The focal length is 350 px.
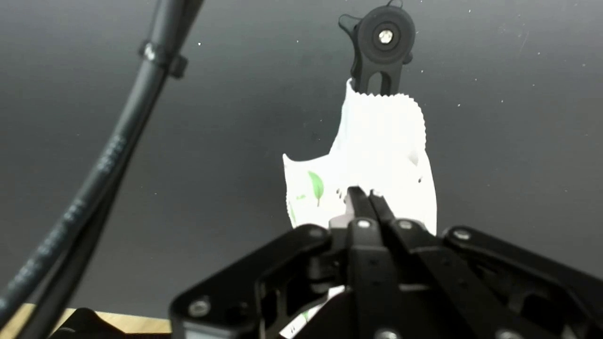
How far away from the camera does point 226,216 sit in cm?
44.0

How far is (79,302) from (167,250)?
0.539 ft

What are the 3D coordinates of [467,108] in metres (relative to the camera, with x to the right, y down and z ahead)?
(0.182, -0.070, 0.384)

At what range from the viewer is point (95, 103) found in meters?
0.402

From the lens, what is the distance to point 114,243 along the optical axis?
460mm

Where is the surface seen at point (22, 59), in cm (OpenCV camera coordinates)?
(-31.6, -12.6, 39.0)

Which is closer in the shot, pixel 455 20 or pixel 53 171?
pixel 455 20

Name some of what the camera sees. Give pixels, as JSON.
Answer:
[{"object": "thick cable", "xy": [109, 160]}]

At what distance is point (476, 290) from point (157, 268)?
18.29 inches

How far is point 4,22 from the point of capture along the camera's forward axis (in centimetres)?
37.9

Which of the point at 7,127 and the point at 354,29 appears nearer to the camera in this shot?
the point at 354,29

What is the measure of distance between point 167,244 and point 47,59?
0.257 meters

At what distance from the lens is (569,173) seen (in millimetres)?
402

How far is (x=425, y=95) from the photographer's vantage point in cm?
38.2

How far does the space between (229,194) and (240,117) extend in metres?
0.099

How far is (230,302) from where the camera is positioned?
87 millimetres

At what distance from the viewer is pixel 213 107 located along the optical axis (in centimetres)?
39.7

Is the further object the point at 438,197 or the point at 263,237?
the point at 263,237
